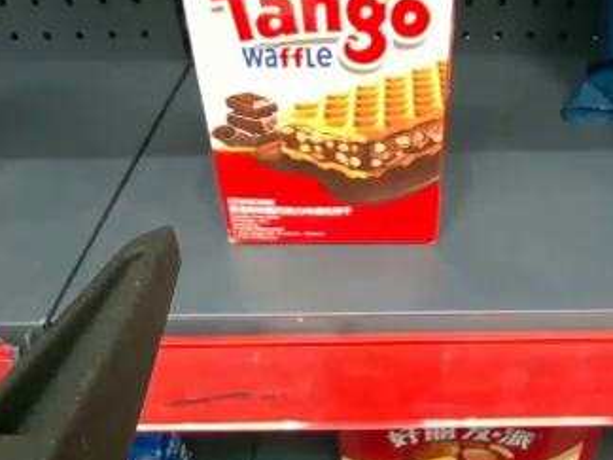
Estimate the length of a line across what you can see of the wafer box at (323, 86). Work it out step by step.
Physical size ~ 10.6 cm
Edges: (199, 86), (449, 86)
Size in the image = 449 - 199 = 250 px
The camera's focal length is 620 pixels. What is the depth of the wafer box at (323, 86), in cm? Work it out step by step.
Distance = focal length * physical size / size in the image = 620 * 10.6 / 250 = 26.3 cm
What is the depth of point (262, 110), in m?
0.265
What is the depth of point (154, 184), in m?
0.343
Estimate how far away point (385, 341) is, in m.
0.257
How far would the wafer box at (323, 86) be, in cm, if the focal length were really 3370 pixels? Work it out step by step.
Distance = focal length * physical size / size in the image = 3370 * 10.6 / 250 = 142.9 cm
